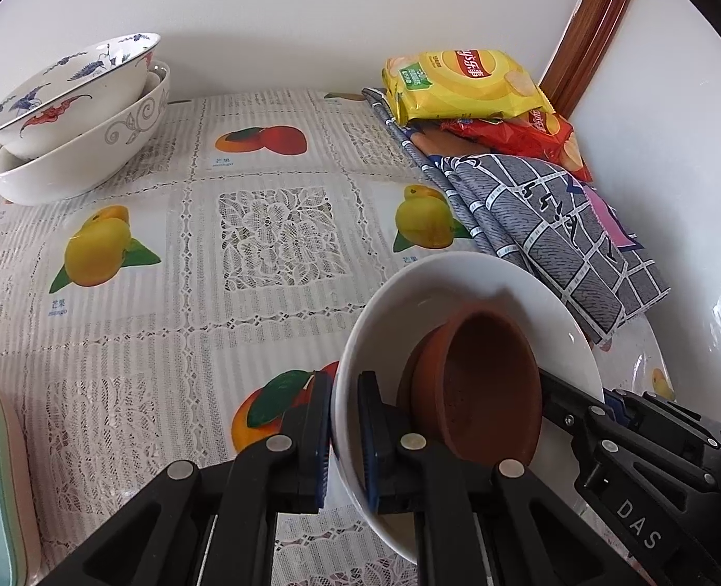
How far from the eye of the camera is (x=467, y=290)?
13.1cm

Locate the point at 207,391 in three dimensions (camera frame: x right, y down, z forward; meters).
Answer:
(-0.078, 0.051, 0.146)

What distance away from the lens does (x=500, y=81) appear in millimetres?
262

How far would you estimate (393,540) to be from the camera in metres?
0.075

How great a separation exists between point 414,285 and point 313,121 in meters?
0.261

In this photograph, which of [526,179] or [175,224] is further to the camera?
[526,179]

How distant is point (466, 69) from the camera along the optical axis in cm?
27.5

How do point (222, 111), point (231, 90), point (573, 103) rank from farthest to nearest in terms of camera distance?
point (573, 103) > point (231, 90) > point (222, 111)

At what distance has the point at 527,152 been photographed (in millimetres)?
324

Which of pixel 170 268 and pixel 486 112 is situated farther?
pixel 486 112

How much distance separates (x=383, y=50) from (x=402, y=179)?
226mm

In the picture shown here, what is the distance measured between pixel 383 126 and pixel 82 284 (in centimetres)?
32.3

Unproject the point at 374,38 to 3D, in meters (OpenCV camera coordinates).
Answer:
(0.023, -0.324, 0.312)

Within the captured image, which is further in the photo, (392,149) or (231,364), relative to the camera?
(392,149)

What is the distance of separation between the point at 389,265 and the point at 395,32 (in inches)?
13.13

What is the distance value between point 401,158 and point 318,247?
14.8 cm

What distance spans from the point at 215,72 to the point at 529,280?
38.6 centimetres

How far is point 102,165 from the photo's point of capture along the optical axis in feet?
0.534

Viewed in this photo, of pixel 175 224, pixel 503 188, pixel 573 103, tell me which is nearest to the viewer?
pixel 175 224

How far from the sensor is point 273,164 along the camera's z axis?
24.4 centimetres

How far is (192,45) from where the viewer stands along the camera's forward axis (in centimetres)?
24.2

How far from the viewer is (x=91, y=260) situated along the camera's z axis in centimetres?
15.8

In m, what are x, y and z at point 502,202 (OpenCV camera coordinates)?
(0.106, -0.067, 0.215)
